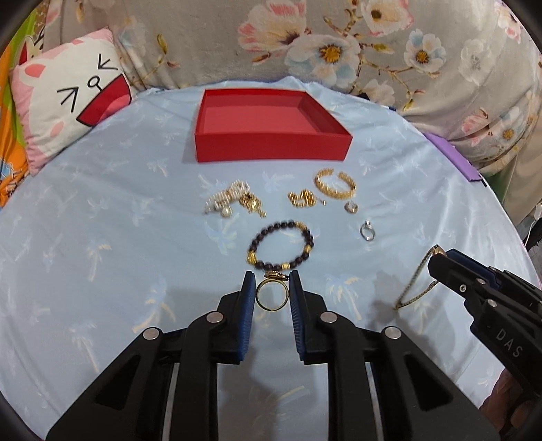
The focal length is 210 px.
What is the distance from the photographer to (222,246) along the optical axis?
205 millimetres

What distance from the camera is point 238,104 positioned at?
442mm

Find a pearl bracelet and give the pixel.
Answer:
[224,202]

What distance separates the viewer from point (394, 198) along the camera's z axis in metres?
0.29

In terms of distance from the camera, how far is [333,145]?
12.14 inches

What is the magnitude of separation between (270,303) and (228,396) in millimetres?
89

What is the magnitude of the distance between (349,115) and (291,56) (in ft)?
0.79

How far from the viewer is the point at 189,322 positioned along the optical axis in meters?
0.15

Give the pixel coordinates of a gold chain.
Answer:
(302, 198)

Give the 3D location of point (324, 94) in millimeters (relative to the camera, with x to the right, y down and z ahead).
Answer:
(149, -348, 500)

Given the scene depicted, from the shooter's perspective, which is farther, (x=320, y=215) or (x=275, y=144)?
(x=275, y=144)

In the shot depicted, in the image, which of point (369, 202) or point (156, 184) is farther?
point (369, 202)

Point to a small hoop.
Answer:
[351,206]

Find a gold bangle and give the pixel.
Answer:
(335, 185)

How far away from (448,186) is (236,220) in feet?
1.54

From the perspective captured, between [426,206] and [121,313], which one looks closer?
[121,313]

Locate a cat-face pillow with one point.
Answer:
[72,104]

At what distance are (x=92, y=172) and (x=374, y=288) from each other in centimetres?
43.4

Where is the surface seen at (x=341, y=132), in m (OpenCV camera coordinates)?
(0.122, -0.152, 0.333)

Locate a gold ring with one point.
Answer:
[271, 295]

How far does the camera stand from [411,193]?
1.016 feet

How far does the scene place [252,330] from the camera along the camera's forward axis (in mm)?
155

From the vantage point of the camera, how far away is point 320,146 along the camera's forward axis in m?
0.31
